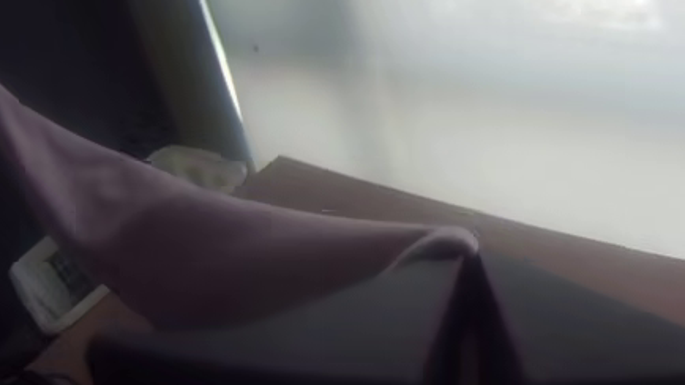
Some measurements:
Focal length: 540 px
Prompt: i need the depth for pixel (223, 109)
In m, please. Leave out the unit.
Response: 1.62

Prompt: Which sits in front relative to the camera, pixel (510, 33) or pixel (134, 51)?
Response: pixel (510, 33)

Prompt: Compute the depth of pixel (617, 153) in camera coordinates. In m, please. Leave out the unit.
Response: 0.79

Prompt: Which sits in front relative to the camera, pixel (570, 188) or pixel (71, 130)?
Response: pixel (570, 188)

